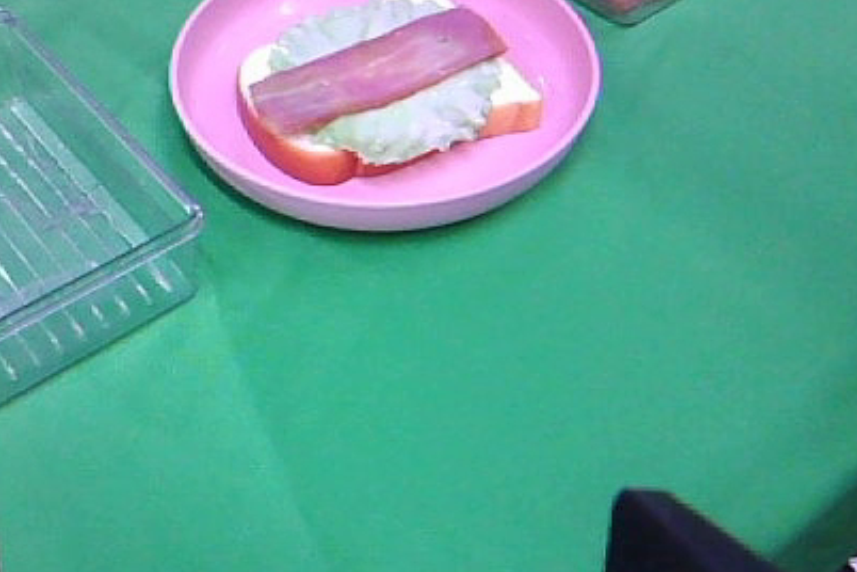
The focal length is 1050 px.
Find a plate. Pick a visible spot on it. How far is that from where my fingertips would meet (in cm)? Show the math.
Where the fingertips would meet: pixel (295, 569), depth ≈ 12.1 cm
Plate: pixel (455, 184), depth ≈ 50.0 cm
Forward = object depth - fingertip depth = 50.0 - 12.1 = 37.9 cm
Right of the fingertips ≈ 7.6 cm
Down from the fingertips ≈ -8.3 cm
Total distance = sqrt(forward^2 + right^2 + down^2) = sqrt(37.9^2 + 7.6^2 + (-8.3)^2) = 39.5 cm
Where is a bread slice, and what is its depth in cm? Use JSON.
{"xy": [308, 159], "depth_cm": 49.7}
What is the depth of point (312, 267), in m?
0.48
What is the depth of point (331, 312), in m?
0.46
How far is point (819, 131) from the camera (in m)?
0.52
